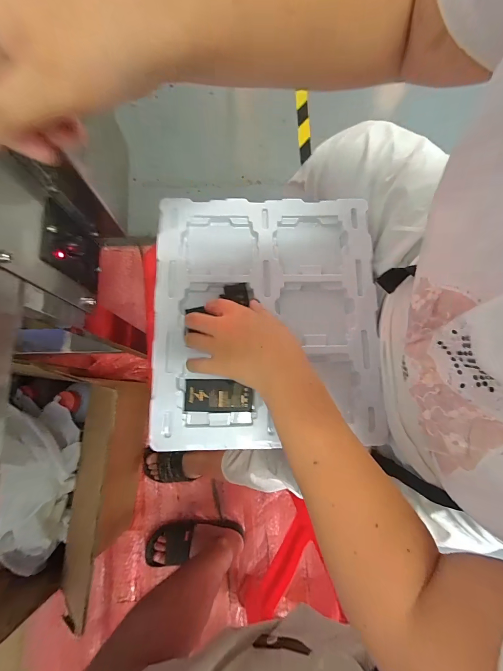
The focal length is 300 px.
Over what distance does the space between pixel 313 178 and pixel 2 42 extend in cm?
42.9

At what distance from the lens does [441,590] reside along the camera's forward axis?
177 millimetres

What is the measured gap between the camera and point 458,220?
0.21 m

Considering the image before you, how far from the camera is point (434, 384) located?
223 mm

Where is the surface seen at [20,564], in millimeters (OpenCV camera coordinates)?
(-420, 418, 551)

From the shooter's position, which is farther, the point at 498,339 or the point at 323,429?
the point at 323,429

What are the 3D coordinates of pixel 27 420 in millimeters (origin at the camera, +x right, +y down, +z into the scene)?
(-432, 163, 583)

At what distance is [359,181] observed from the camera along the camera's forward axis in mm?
450

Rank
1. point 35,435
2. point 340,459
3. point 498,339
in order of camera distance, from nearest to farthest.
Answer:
point 498,339, point 340,459, point 35,435

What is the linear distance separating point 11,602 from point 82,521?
0.17 meters

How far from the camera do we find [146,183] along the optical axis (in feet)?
3.27

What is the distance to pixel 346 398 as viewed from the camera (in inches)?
14.41

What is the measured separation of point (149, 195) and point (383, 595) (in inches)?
44.65

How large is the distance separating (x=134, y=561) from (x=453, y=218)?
0.96 meters

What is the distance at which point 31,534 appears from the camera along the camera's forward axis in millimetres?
537

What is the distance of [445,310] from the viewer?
0.718 ft

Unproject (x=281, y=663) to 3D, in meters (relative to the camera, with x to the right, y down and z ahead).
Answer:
(0.034, 0.379, 0.349)

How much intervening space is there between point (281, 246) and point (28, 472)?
1.893ft

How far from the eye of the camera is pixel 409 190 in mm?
401

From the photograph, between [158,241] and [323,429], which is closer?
[323,429]

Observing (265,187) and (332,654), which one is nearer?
(332,654)

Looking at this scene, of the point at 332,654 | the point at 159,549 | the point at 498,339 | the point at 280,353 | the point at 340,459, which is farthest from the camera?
the point at 159,549

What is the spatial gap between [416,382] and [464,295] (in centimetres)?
7.3
